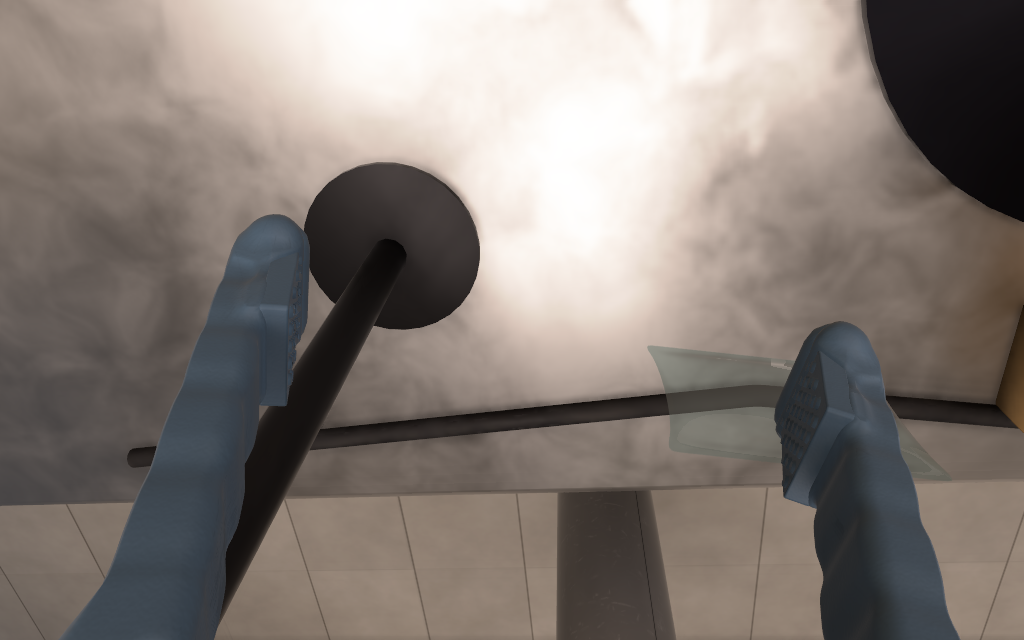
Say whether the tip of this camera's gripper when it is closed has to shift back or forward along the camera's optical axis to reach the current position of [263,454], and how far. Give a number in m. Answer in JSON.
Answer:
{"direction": "forward", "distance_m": 0.076}

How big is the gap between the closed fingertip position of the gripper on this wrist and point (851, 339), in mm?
72

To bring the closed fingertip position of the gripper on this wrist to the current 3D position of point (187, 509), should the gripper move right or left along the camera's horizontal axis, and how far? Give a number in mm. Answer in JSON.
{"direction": "left", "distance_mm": 53}

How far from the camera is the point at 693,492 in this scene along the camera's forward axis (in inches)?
64.51

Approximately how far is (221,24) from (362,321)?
0.207m

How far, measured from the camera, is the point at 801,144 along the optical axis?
41.5 cm

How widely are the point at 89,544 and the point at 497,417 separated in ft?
6.079

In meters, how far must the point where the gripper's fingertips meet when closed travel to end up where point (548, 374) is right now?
0.331

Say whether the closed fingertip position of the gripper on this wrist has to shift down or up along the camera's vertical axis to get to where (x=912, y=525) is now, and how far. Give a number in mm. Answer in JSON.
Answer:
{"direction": "down", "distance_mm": 34}

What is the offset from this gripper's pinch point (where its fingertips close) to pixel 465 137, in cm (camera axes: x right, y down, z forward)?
(-4.0, -11.5, 25.0)

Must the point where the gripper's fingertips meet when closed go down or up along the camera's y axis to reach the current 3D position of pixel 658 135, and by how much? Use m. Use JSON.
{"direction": "up", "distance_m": 0.114}

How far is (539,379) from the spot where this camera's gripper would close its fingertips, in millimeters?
334

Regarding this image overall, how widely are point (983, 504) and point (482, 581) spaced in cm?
124.5

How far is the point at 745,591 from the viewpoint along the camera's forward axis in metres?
1.783

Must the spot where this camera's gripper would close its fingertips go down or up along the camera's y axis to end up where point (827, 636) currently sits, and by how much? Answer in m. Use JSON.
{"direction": "down", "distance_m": 0.052}

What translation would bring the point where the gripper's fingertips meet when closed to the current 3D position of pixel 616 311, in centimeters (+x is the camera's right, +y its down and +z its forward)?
(6.3, -0.6, 30.0)

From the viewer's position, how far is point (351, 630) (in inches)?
77.16

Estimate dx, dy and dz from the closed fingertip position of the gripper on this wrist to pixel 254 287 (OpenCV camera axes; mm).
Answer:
(-64, -7, -36)

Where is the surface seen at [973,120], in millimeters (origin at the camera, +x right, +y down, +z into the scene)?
(265, -115, 389)

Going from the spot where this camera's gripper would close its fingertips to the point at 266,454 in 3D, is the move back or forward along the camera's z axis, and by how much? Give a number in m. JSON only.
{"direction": "forward", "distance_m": 0.076}
